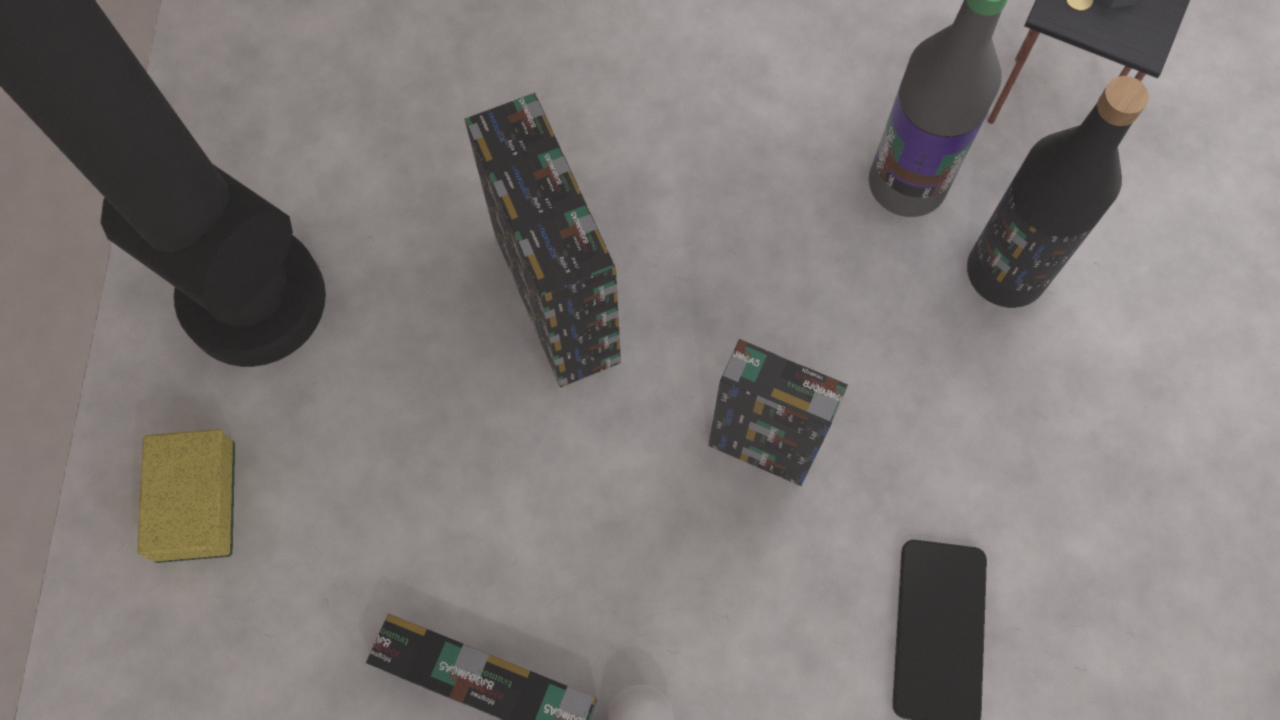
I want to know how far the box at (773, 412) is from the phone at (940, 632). 10.1 inches
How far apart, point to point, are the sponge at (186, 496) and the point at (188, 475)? 0.7 inches
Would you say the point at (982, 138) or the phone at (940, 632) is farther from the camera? The point at (982, 138)
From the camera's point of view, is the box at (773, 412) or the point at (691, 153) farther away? The point at (691, 153)
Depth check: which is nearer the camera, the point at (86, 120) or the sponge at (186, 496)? The point at (86, 120)
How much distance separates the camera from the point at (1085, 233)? 39.3 inches
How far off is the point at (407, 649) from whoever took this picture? 39.2 inches
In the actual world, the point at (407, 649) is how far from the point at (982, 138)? 28.0 inches
